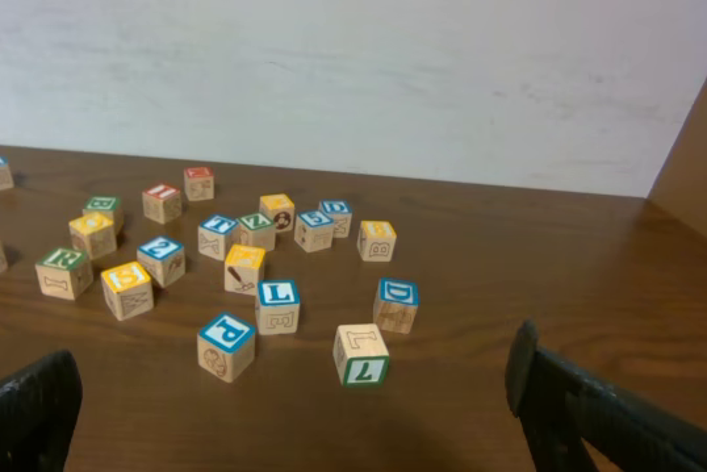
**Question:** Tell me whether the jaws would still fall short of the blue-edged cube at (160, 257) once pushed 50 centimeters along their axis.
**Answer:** No.

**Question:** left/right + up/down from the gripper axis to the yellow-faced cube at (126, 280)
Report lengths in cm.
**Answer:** Left by 12.8 centimeters, then down by 9.9 centimeters.

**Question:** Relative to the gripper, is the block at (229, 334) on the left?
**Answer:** Yes.

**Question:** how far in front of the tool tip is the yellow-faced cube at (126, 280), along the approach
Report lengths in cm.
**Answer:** 21.2 centimeters.

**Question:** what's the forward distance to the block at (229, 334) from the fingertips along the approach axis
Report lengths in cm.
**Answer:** 16.0 centimeters.

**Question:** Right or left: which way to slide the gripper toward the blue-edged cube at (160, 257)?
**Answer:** Left.

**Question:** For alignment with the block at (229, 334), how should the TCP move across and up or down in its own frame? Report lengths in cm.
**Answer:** Left by 4.2 centimeters, then down by 10.9 centimeters.

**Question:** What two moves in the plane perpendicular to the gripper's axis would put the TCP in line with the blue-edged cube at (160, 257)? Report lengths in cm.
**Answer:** Left by 11.0 centimeters, then down by 9.5 centimeters.

